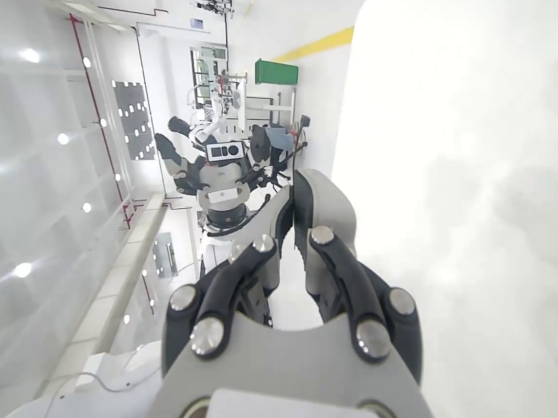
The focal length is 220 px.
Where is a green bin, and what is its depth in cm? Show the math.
Position in the image: (267, 71)
Endpoints: (254, 71), (297, 72)
Size in pixels = √((297 − 254)² + (72 − 71)²) = 43 px
Real size ≈ 48.9 cm
Distance from the camera = focal length × real size ÷ size in pixels = 220 × 48.9 ÷ 43 = 250.2 cm
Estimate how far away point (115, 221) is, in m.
5.618
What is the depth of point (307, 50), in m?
2.254
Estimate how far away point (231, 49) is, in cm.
611.7
